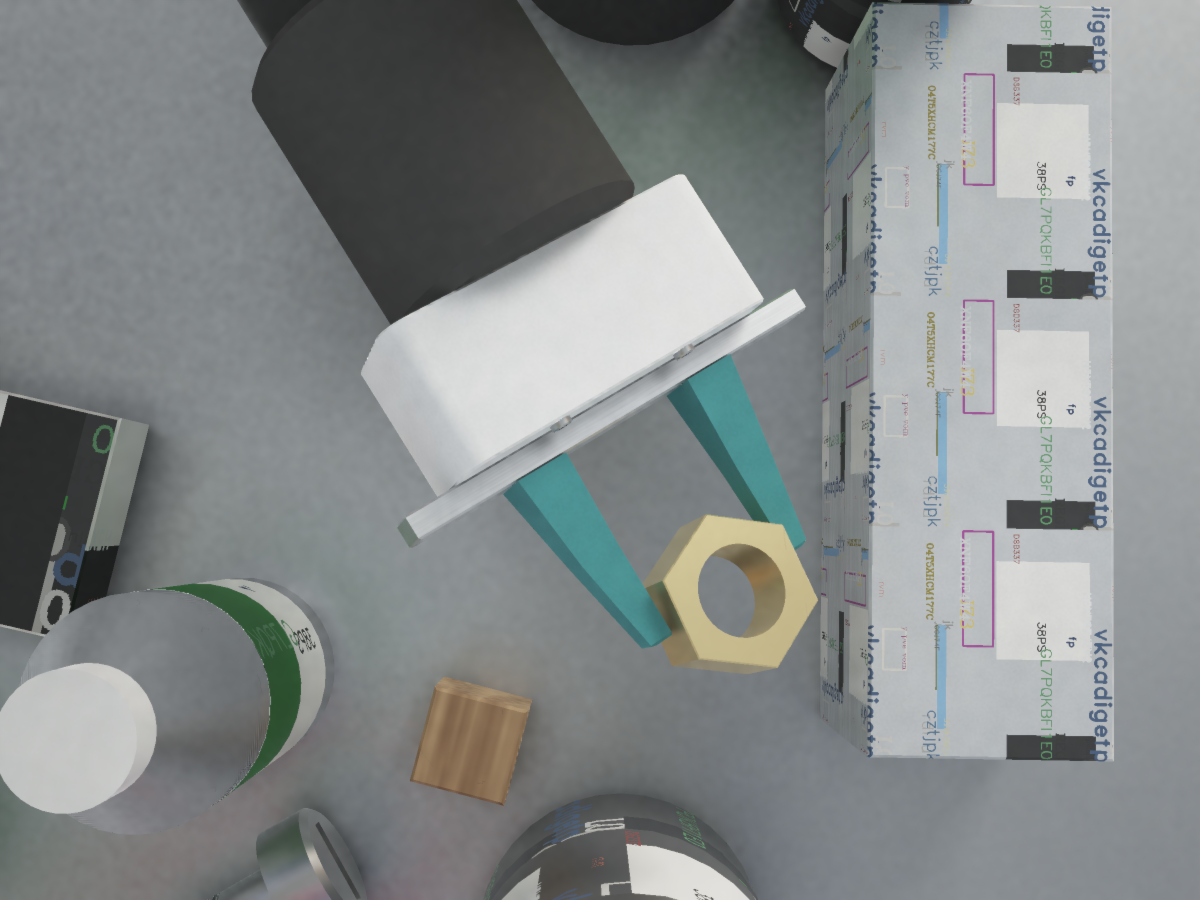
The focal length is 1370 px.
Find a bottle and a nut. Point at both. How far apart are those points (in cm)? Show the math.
Bottle: pixel (164, 702), depth: about 30.6 cm
Nut: pixel (768, 581), depth: about 31.1 cm
Offset across the image: about 13.9 cm
Depth offset = 31.1 - 30.6 = 0.5 cm
Distance = sqrt(offset across the image^2 + depth offset^2) = sqrt(13.9^2 + 0.5^2) = 13.9 cm
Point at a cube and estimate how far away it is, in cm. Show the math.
Pixel: (471, 740)
Edge pixels: (457, 793), (485, 687)
Span in pixels = sqrt((485 - 457)^2 + (793 - 687)^2) = 110 px
Physical span: about 3.2 cm
Depth = focal length * physical span / span in pixels = 1370 * 3.2 / 110 = 39.9 cm
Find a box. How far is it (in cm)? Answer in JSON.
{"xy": [969, 385], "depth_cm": 36.2}
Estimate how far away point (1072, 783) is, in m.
0.43
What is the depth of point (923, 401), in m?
0.36
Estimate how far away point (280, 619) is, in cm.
38.7
